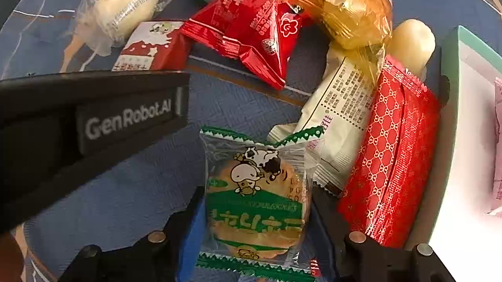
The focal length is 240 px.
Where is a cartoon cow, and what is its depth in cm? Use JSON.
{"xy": [244, 173], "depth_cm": 10.5}
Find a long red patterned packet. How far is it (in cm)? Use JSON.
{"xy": [383, 194], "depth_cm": 10.2}
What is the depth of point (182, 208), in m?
0.129
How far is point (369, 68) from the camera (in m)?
0.119
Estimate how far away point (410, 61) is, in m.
0.121
